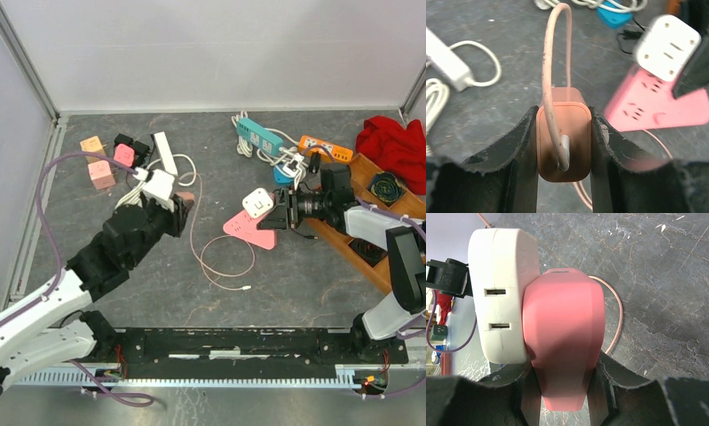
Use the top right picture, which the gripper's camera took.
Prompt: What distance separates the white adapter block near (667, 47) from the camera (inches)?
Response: 10.4

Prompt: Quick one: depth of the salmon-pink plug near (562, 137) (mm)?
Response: 117

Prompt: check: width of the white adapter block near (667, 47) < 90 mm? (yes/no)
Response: yes

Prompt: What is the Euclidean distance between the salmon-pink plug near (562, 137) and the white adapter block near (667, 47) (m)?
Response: 0.198

